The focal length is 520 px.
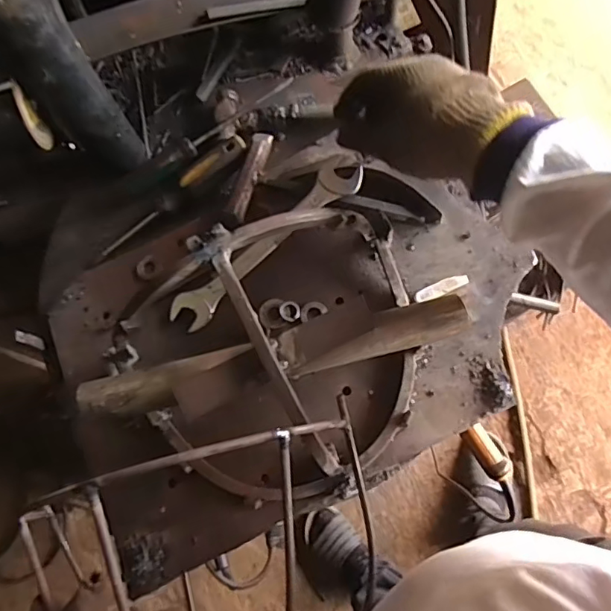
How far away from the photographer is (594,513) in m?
1.14

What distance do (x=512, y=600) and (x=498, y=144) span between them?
27.8cm

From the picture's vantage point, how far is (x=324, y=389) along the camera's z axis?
449 mm

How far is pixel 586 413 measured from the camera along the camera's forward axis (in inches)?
47.58

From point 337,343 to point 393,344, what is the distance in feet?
0.18

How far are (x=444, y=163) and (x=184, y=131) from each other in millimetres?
290

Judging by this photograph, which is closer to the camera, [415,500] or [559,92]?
[415,500]

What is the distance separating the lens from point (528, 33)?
55.91 inches

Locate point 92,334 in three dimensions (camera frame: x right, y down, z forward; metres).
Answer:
(-0.196, 0.026, 0.481)

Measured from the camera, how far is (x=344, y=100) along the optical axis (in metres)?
0.45

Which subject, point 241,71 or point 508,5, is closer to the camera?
point 241,71

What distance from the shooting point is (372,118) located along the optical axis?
1.432ft

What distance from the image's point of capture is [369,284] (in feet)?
1.54

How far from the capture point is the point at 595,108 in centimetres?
141.5

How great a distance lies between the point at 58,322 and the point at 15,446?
95.6 cm

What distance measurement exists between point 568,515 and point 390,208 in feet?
3.24

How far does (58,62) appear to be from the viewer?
1.277 ft

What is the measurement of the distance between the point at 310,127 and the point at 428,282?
213 mm

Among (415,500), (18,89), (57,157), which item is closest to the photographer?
(18,89)

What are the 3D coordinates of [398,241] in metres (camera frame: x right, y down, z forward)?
(0.084, -0.058, 0.477)

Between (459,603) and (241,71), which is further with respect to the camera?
(241,71)

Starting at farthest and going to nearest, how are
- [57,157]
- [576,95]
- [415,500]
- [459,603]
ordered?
[576,95] > [415,500] > [57,157] > [459,603]

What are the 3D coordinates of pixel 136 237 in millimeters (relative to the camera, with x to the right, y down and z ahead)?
(-165, -67, 512)
